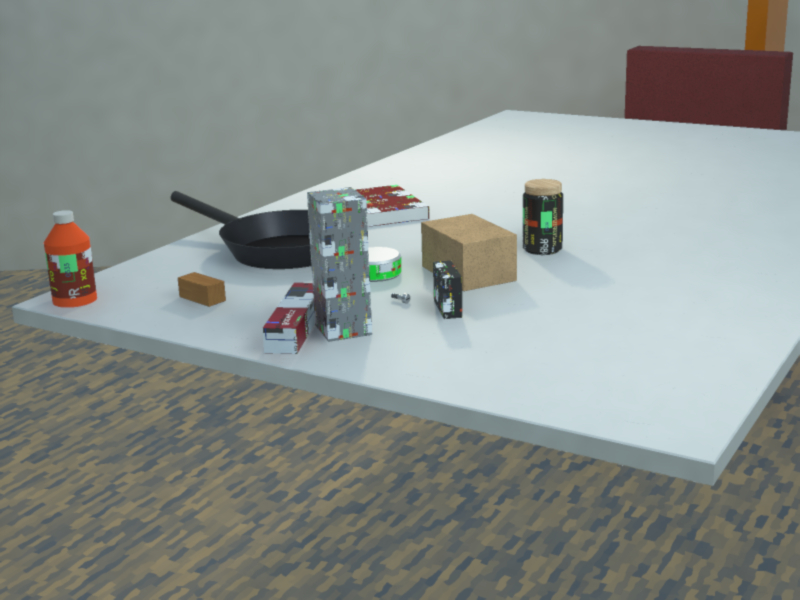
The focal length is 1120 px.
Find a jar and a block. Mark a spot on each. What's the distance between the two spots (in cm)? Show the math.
Jar: at (542, 217), depth ≈ 189.8 cm
Block: at (201, 289), depth ≈ 173.8 cm
Gap across the image ≈ 56.2 cm
Depth gap = 189.8 - 173.8 = 16.0 cm
Total distance = √(gap across the image² + depth gap²) = √(56.2² + 16.0²) = 58.4 cm
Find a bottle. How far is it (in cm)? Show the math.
Pixel: (69, 263)
Edges: (62, 211), (75, 306)
Apparent span = √((75 - 62)² + (306 - 211)²) = 96 px
True span ≈ 15.0 cm
Distance = focal length · true span / apparent span = 1120 · 15.0 / 96 = 175.0 cm
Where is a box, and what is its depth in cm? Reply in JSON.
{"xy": [447, 289], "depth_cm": 164.0}
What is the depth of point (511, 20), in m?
4.639
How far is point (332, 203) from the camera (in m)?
1.523
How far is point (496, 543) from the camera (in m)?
2.755
